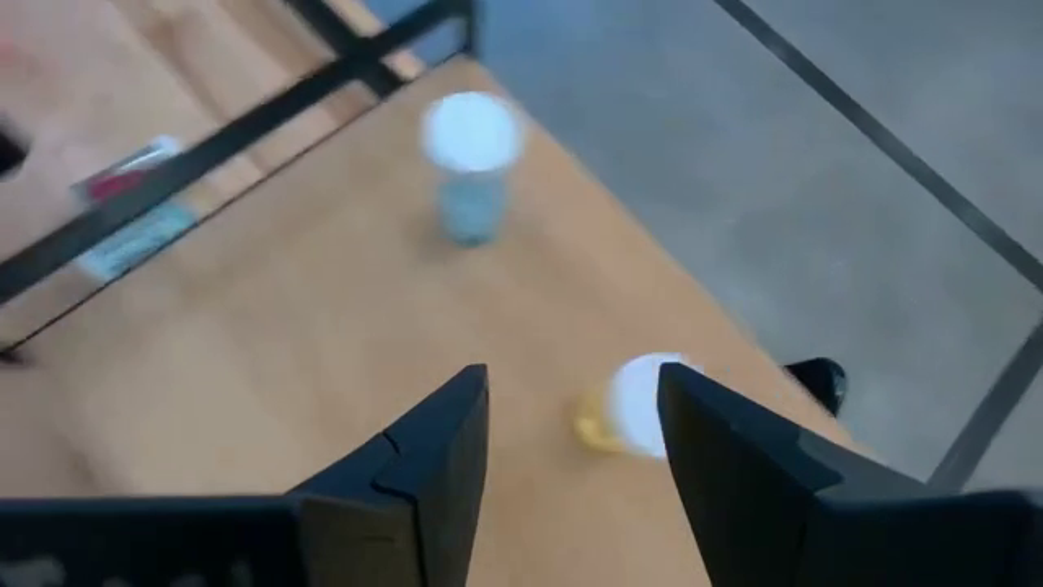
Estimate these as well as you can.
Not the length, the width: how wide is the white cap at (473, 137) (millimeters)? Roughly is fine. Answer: approx. 28 mm
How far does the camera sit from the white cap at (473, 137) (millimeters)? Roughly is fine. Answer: approx. 147 mm
